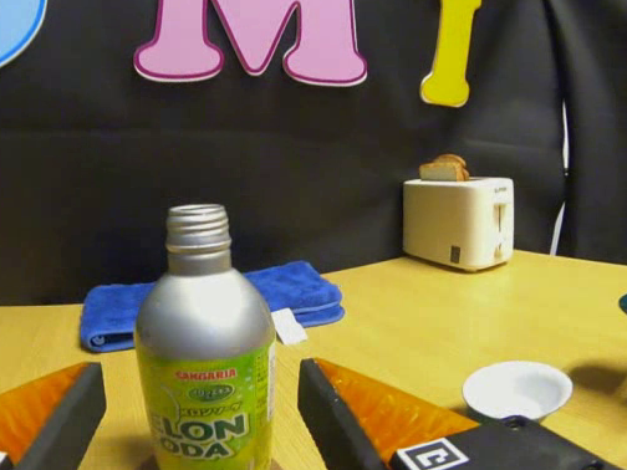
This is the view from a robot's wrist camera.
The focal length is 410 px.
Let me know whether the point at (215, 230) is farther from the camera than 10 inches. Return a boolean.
false
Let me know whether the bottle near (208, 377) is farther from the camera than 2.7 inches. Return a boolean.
true
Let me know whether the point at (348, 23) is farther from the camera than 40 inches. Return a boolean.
false
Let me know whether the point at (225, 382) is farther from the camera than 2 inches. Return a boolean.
true
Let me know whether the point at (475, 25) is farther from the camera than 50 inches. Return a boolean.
false
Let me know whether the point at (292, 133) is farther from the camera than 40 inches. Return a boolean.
false
